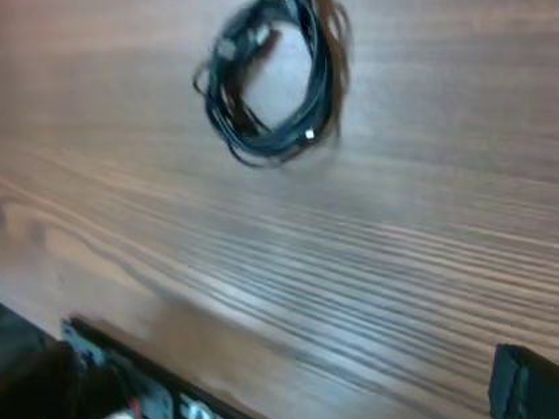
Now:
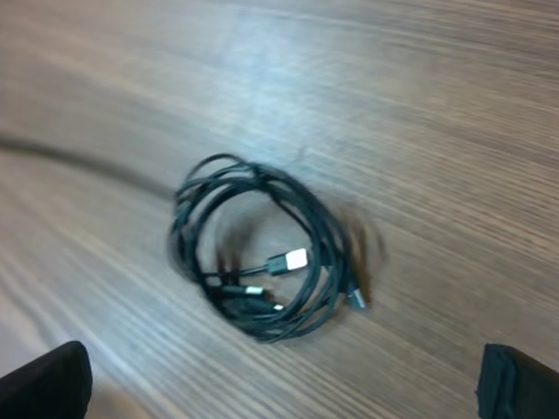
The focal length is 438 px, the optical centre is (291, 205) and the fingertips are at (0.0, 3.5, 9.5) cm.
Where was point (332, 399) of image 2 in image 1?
[350, 234]
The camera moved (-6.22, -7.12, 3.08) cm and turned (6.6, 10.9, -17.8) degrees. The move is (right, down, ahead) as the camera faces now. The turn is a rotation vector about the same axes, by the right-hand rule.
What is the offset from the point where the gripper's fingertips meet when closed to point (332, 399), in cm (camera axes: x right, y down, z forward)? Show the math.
Same point in image 1: (350, 234)
Lens distortion: small
Without the rotation = (350, 234) rotated by (-6.6, -10.9, 17.8) degrees = (248, 288)
Shift in y = 288 - 399 = -111 px
Pixels from centre = 288 - 205 = 83 px
Depth = (focal length × move down - pixels from centre × move ahead) / shift = (438 × (-7.12) - 83 × 3.08) / (-111) = (-3118.56 - 255.64) / (-111) = -3374.2 / (-111) = 30.4 cm
Right of the camera = (x - centre x) × depth / focal length = (332 - 291) × 30.4 / 438 = 2.8 cm
Down from the camera = (y - centre y) × depth / focal length = (399 - 205) × 30.4 / 438 = 13.5 cm
From the fingertips = (right, down, depth) - fingertips = (2.8, 13.5, 30.4) - (0.0, 3.5, 9.5) = (2.8, 10.0, 20.9) cm
Between the fingers? no
